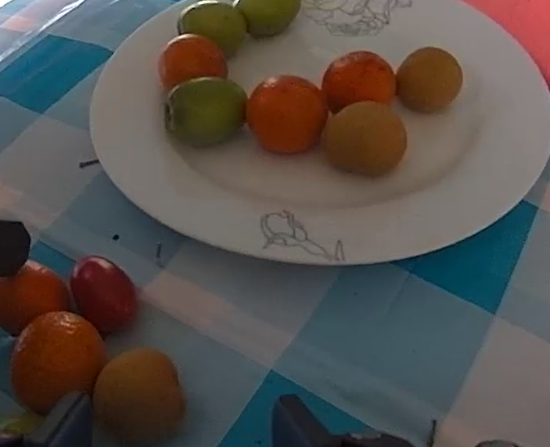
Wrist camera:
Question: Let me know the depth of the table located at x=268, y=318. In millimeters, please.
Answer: 206

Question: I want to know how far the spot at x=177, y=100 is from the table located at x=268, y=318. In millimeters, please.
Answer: 97

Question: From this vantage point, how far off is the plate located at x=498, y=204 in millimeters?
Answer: 212

